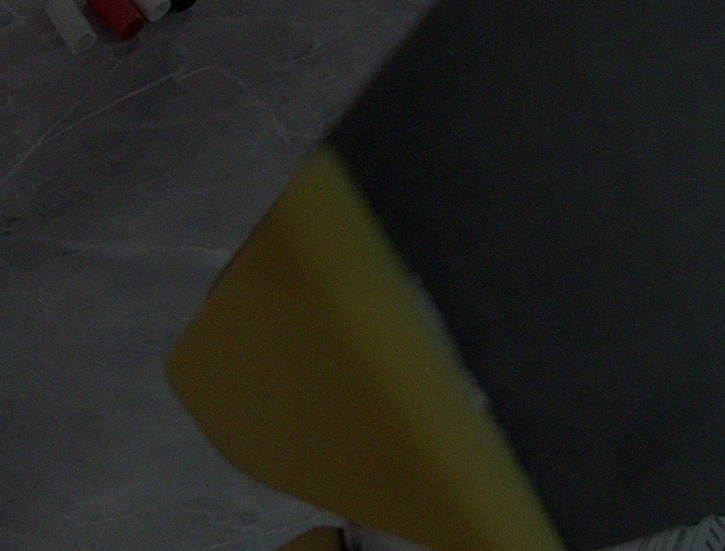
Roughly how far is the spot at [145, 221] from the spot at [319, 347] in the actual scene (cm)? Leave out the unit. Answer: 23.1
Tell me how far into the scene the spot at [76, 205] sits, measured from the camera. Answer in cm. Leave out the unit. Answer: 24.0
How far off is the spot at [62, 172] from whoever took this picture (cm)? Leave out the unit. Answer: 24.1
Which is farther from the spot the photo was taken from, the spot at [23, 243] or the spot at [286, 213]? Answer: spot at [23, 243]
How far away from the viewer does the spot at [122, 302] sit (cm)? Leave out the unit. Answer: 23.7
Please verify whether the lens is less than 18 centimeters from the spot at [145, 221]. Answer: No
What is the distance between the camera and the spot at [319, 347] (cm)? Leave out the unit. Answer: 4.3
